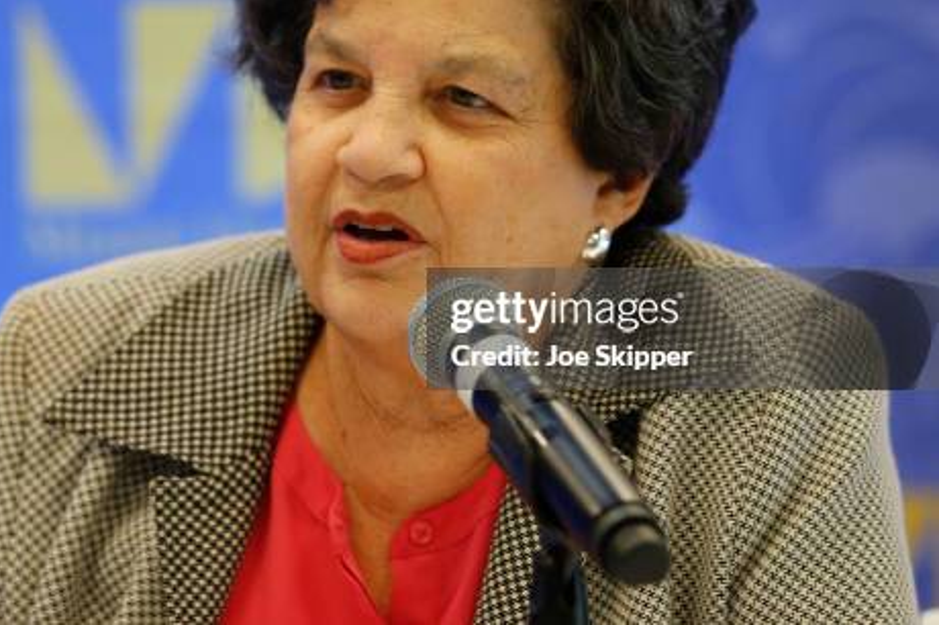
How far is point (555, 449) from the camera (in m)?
3.242
